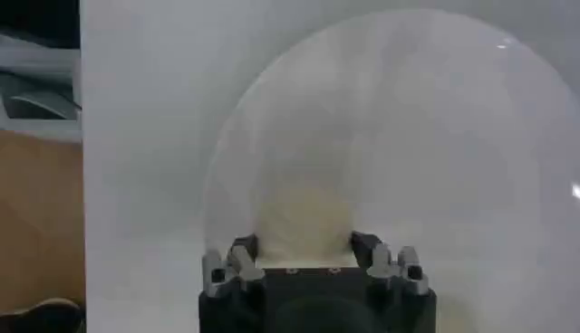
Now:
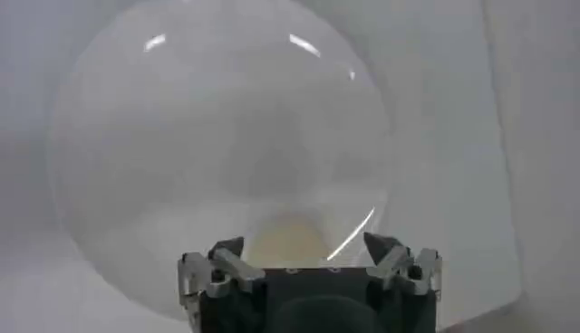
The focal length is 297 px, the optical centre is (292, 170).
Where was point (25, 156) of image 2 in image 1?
[181, 174]
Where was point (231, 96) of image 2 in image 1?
[415, 147]
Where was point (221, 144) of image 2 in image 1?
[390, 202]
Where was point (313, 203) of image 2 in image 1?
[479, 293]
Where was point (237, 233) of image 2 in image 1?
hidden
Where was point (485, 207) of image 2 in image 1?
out of view
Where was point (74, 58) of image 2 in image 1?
[251, 73]
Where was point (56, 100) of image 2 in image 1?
[224, 120]
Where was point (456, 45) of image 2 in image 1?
out of view
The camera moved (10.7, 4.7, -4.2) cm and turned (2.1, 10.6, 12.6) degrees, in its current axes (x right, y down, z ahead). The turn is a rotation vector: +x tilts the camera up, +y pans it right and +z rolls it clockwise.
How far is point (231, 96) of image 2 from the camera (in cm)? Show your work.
In image 1: (415, 147)
Lens distortion: small
Without the rotation = (415, 147) rotated by (-2.1, -10.6, -12.6) degrees = (348, 140)
Parallax in x = 348 - 231 = 117 px
Pixels from centre = 348 - 292 = 56 px
Depth = (focal length * move right - pixels from centre * move ahead) / parallax = (297 * 10.7 - 56 * (-4.2)) / 117 = (3177.9 - (-235.2)) / 117 = 3413.1 / 117 = 29.2 cm
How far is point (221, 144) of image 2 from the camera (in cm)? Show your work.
In image 1: (390, 202)
Lens distortion: small
Without the rotation = (390, 202) rotated by (-2.1, -10.6, -12.6) degrees = (338, 196)
Parallax in x = 338 - 221 = 117 px
Pixels from centre = 338 - 292 = 46 px
Depth = (focal length * move right - pixels from centre * move ahead) / parallax = (297 * 10.7 - 46 * (-4.2)) / 117 = (3177.9 - (-193.2)) / 117 = 3371.1 / 117 = 28.8 cm
